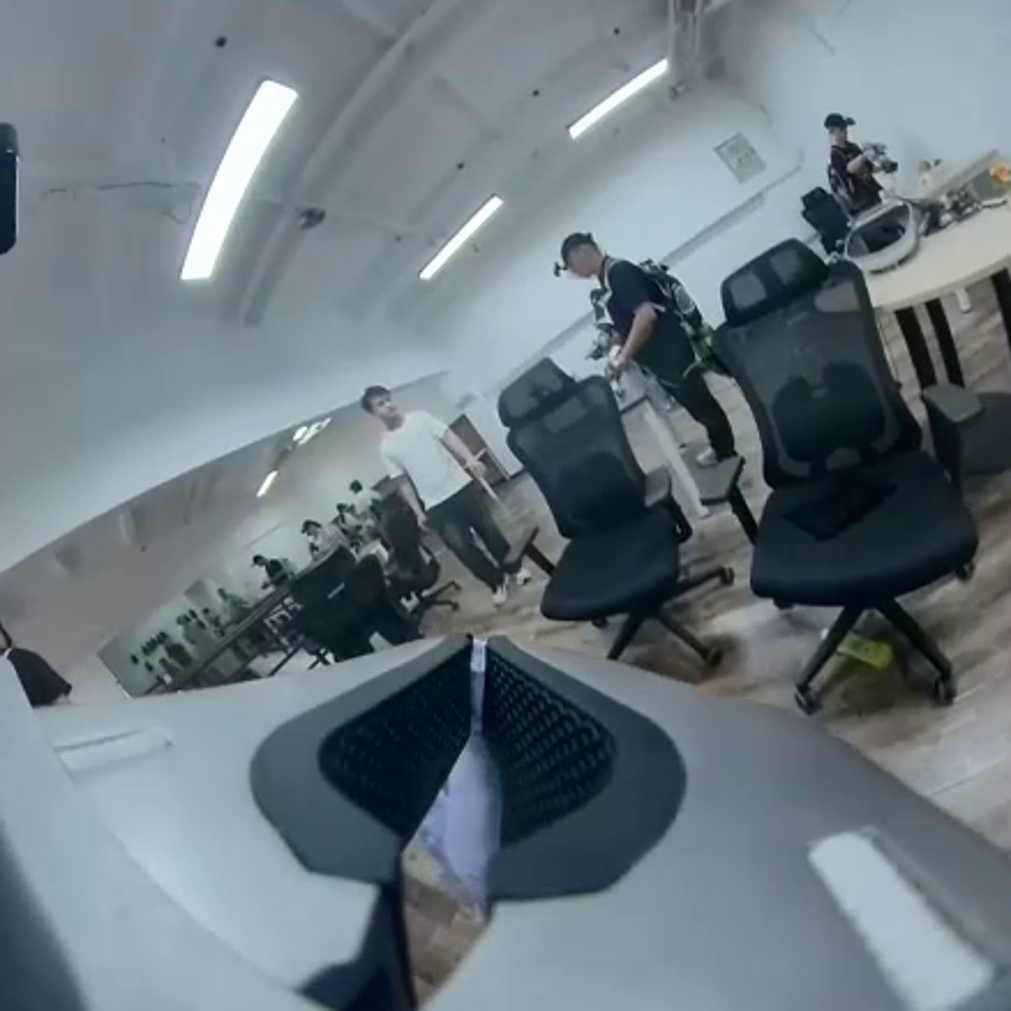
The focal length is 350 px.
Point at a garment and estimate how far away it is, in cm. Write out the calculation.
Position in the image: (412, 451)
Edge pixels: (401, 424), (449, 497)
Apparent size = √((449 - 401)² + (497 - 424)²) = 87 px
Physical size ≈ 59.4 cm
Distance = focal length × physical size / apparent size = 350 × 59.4 / 87 = 239.0 cm
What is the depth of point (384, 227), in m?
3.094
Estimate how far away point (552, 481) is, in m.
1.447
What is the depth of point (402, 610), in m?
1.868
